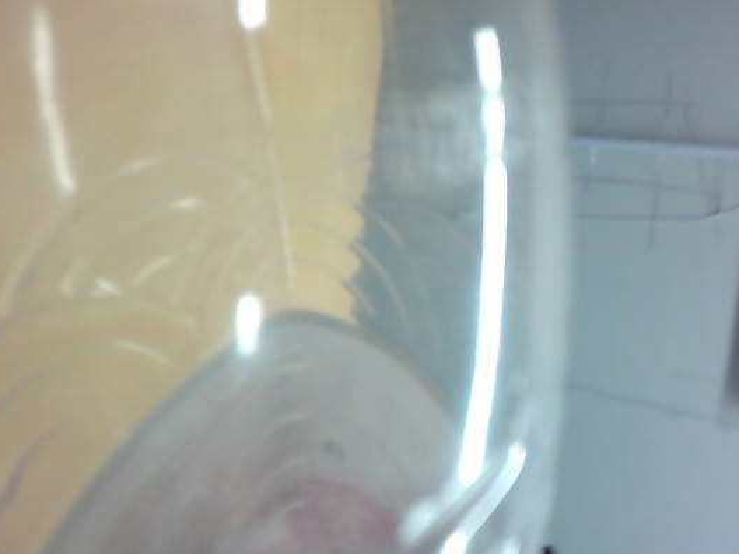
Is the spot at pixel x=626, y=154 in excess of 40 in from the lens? Yes
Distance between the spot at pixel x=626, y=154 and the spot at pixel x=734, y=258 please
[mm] 335 mm
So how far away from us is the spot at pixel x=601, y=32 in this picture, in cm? 150.8 cm
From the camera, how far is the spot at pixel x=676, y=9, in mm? 1457 mm
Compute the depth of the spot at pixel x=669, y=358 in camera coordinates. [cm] 153.7 cm
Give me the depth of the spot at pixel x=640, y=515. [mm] 1591 mm
